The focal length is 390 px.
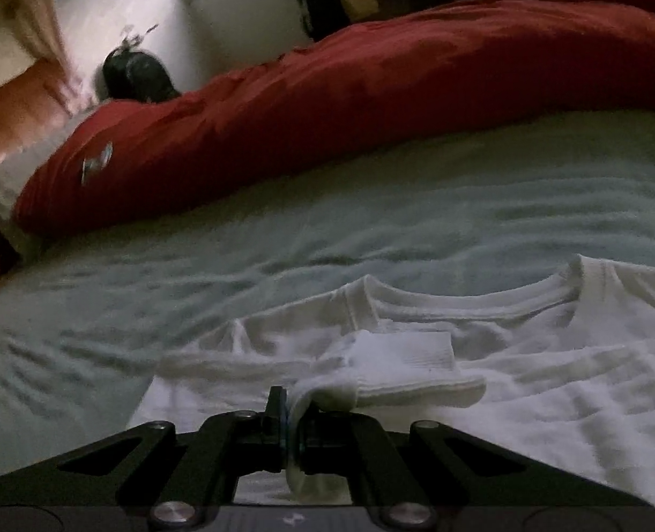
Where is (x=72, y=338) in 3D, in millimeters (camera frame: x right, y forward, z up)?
(-362, 478, -100)

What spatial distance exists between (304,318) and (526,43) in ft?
1.36

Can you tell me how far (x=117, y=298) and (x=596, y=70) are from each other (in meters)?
0.70

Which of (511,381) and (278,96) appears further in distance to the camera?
(278,96)

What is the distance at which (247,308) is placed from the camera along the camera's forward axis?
0.38m

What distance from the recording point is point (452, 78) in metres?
0.42

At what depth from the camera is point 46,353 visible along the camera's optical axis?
47.7 centimetres

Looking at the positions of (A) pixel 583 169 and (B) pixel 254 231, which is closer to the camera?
(A) pixel 583 169

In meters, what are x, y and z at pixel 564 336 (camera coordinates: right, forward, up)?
(0.150, 0.216, -0.041)

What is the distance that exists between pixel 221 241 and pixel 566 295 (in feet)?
1.33

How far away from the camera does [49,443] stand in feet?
1.05

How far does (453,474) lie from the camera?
0.06 meters

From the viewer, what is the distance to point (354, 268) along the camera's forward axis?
0.36m

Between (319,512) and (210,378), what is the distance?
11.19 inches

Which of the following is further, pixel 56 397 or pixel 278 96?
pixel 278 96

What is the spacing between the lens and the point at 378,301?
0.32 metres

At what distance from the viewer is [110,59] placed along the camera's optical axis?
1597 millimetres
